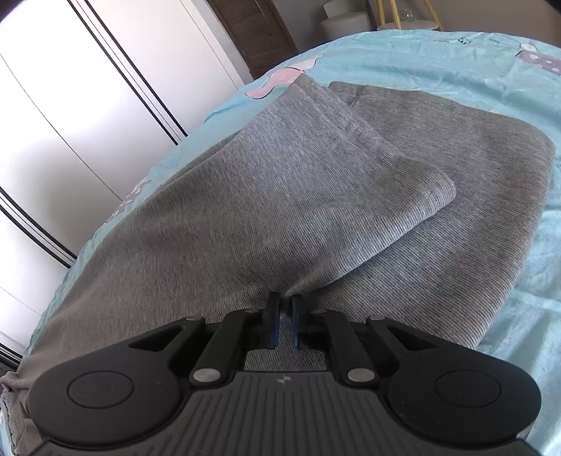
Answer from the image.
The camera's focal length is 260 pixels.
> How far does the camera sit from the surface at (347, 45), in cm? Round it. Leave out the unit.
36
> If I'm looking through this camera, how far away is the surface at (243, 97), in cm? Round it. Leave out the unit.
44
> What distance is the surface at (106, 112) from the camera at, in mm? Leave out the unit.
843
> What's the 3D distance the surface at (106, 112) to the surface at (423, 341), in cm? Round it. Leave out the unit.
124
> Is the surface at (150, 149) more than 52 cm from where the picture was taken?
yep
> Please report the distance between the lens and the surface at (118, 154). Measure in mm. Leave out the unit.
963
